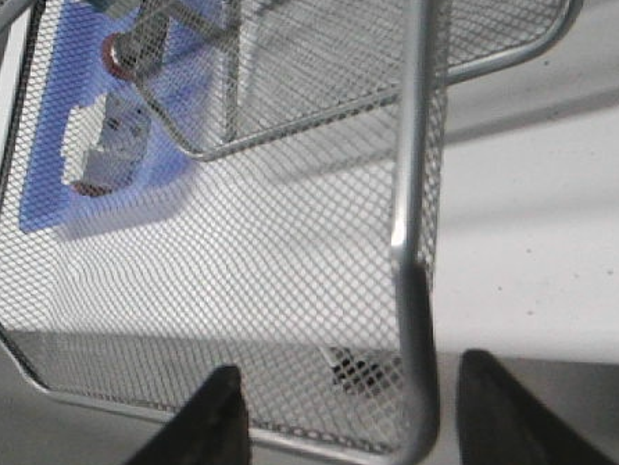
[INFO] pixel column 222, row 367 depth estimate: 111 mm
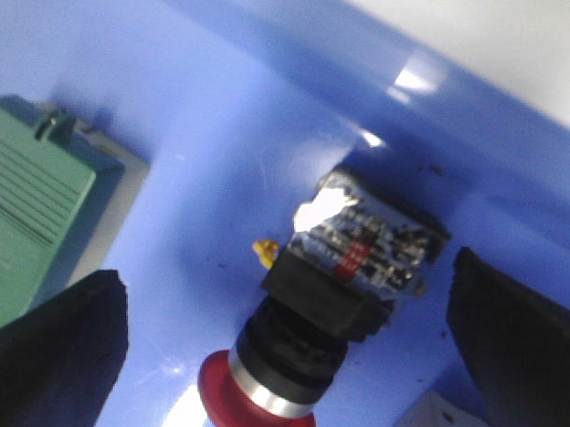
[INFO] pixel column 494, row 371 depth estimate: 92 mm
